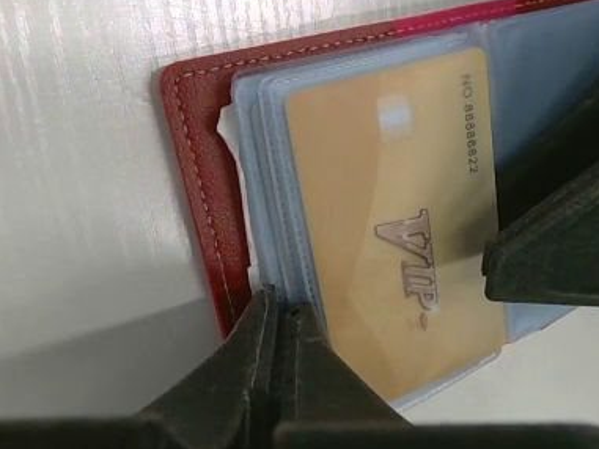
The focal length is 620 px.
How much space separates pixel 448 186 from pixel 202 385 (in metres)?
0.088

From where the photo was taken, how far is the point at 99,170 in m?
0.130

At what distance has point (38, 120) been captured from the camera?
123mm

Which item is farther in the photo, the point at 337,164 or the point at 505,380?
the point at 505,380

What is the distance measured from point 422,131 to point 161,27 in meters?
0.064

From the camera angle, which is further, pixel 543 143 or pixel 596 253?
pixel 543 143

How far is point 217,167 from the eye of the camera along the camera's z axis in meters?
0.139

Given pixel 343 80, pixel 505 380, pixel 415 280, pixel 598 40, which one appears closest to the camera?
pixel 343 80

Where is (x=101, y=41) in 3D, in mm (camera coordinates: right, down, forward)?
(-40, -37, 127)

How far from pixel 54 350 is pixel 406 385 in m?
0.087

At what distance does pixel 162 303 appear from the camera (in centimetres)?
14.1

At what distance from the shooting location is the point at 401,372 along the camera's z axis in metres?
0.159

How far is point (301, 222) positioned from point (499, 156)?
6.2 centimetres

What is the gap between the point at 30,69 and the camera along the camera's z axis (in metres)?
0.122

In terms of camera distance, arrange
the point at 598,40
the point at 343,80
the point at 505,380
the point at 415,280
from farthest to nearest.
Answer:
the point at 505,380 > the point at 598,40 > the point at 415,280 > the point at 343,80

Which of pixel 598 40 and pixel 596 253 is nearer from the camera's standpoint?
pixel 596 253

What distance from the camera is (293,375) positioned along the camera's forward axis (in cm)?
9.4

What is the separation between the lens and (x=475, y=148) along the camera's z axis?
0.510ft

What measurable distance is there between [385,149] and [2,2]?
84mm

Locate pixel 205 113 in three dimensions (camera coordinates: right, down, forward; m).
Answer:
(-0.021, -0.024, 0.136)

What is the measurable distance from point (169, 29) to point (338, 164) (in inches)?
1.84

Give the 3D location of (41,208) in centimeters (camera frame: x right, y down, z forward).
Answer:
(-5.2, -0.3, 12.6)

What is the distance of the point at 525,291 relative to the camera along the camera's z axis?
0.462 ft
